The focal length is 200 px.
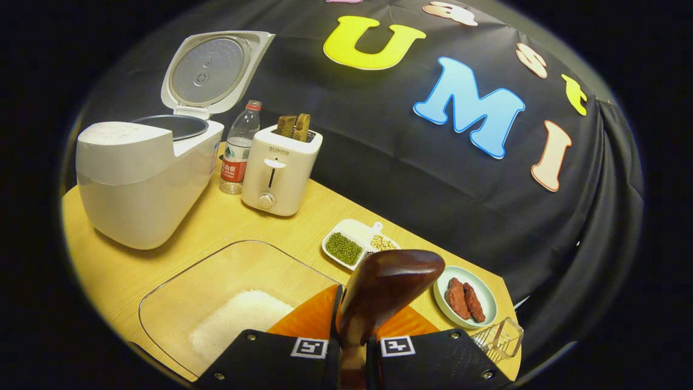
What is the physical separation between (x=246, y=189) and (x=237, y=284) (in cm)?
20.3

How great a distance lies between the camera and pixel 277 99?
59.7cm

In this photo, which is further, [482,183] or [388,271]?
[482,183]

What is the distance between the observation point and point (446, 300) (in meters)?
0.296

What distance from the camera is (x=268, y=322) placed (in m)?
0.174

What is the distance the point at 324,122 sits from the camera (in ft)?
1.948

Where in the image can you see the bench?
[142, 267]

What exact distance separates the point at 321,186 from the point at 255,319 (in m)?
0.463

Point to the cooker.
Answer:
(142, 177)

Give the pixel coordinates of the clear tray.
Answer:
[203,286]

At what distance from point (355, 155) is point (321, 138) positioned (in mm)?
188

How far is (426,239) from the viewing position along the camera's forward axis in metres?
0.622

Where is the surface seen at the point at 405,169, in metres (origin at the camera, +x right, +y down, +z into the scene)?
(0.182, -0.092, 0.582)

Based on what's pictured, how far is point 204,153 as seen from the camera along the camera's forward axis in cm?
25.8

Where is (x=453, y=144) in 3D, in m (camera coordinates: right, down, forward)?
(0.330, -0.181, 0.525)

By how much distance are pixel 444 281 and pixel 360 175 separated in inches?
16.78

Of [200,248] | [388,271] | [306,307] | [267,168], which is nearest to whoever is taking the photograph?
[388,271]

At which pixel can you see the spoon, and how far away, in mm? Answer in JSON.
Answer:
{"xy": [386, 286], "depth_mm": 58}

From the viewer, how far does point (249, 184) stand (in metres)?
0.333

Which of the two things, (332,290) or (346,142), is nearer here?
(332,290)

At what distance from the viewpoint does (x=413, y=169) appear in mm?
576
